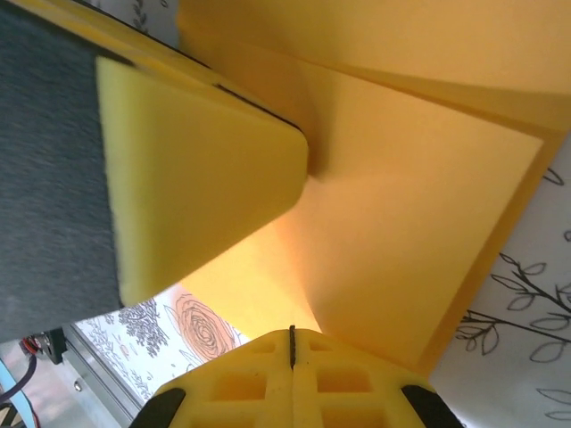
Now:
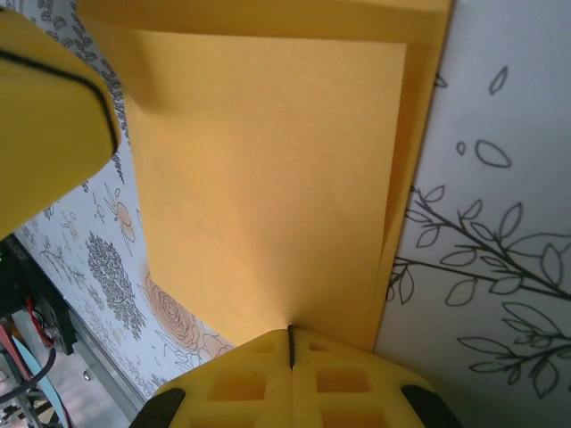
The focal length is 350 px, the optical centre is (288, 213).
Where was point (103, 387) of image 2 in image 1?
[97, 397]
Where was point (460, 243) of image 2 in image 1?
[554, 312]
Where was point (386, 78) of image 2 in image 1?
[506, 170]
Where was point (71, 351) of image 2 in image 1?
[60, 360]
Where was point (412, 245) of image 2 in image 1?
[503, 307]
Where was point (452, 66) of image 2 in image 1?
out of view
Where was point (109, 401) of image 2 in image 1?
[101, 410]
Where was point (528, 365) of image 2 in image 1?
out of view
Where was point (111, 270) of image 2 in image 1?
hidden
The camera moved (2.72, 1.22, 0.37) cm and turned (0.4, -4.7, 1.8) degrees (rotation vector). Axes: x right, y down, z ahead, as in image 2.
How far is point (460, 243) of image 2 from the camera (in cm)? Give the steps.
Same point in image 1: (554, 312)
Lens distortion: small
With the camera's turn undone = (554, 312) rotated by (-0.4, 4.7, -1.8) degrees = (606, 312)
Shift in x = 606 - 460 = 146 px
Pixels from centre = 606 - 288 = 318 px
Depth = (focal length · move right - pixels from centre · move ahead) / shift = (350 · 2.72 - 318 · 0.37) / 146 = (952 - 117.66) / 146 = 834.34 / 146 = 5.7 cm
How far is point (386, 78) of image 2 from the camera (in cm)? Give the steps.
Same point in image 1: (506, 170)
Lens distortion: small
With the camera's turn undone = (506, 170) rotated by (-0.4, 4.7, -1.8) degrees = (546, 162)
Shift in x = 546 - 386 = 160 px
Pixels from centre = 546 - 288 = 258 px
Depth = (focal length · move right - pixels from centre · move ahead) / shift = (350 · 2.72 - 258 · 0.37) / 160 = (952 - 95.46) / 160 = 856.54 / 160 = 5.4 cm
